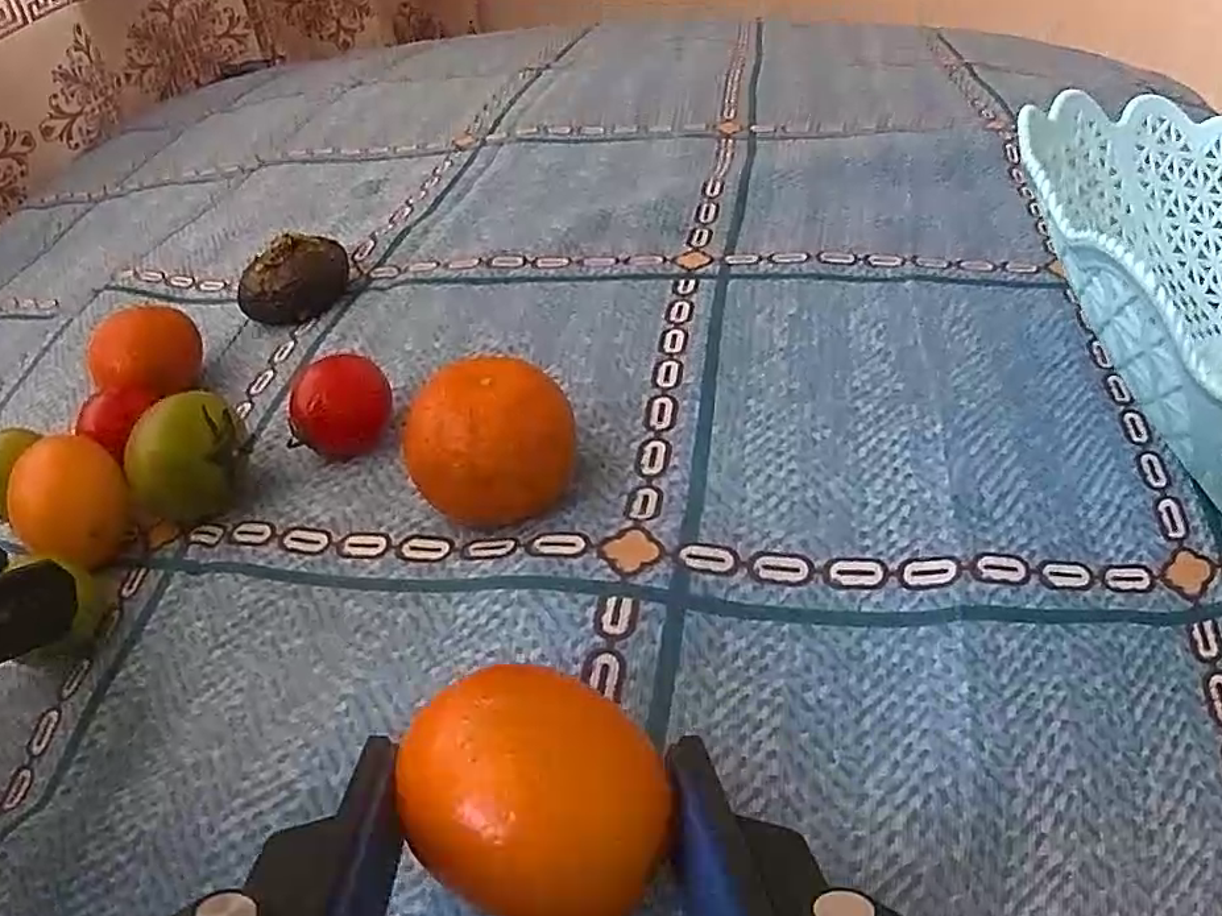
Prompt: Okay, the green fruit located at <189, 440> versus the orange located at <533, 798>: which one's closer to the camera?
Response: the orange

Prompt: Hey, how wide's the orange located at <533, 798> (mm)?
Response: about 39 mm

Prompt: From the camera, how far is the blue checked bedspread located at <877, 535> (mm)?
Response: about 163 mm

